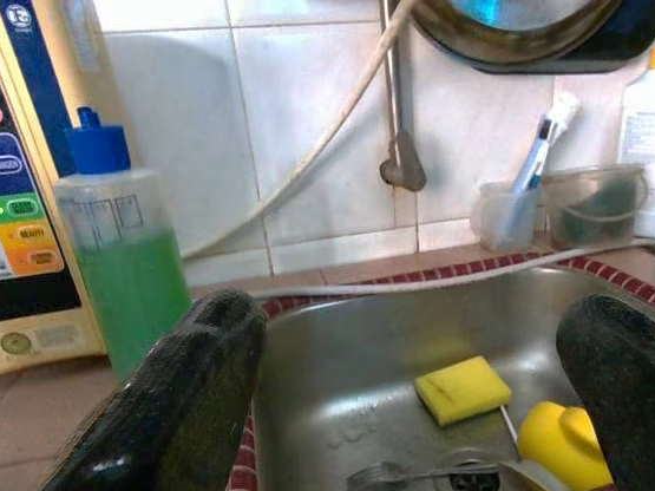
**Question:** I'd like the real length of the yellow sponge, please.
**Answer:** ~95 mm.

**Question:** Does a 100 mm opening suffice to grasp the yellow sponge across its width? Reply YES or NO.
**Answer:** YES.

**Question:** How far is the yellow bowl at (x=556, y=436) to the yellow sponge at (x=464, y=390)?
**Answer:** ~183 mm.

